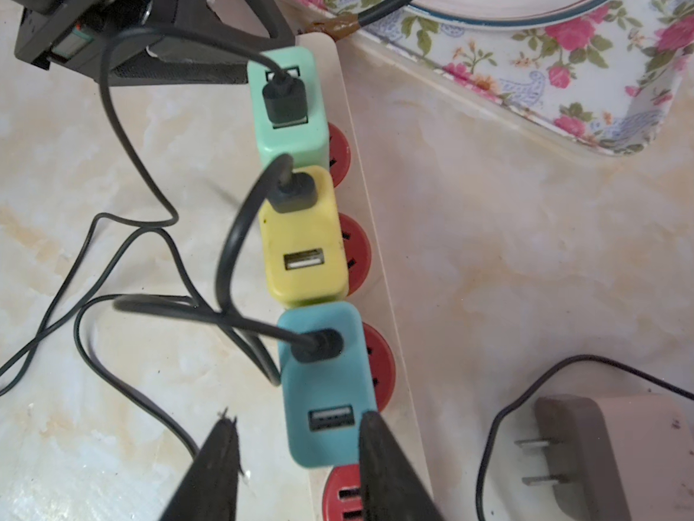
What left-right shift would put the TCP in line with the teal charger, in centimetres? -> 0.6 centimetres right
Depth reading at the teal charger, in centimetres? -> 11.2 centimetres
